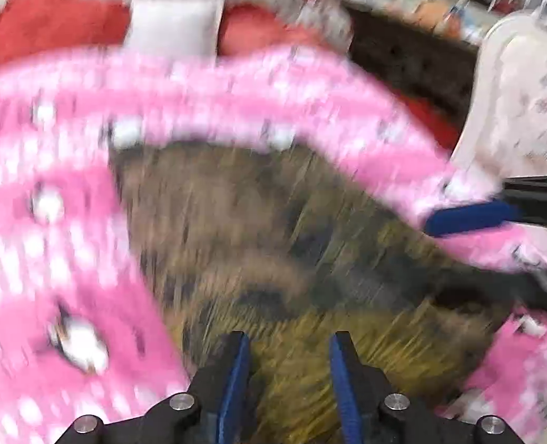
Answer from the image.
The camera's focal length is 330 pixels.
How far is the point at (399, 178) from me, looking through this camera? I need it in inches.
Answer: 16.3 inches
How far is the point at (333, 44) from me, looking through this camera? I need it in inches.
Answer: 43.3 inches
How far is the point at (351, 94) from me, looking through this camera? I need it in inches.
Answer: 22.0 inches
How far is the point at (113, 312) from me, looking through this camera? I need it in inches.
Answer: 7.5 inches
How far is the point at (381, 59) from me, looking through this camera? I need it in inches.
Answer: 47.1 inches
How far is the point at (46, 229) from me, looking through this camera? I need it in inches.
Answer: 8.8 inches
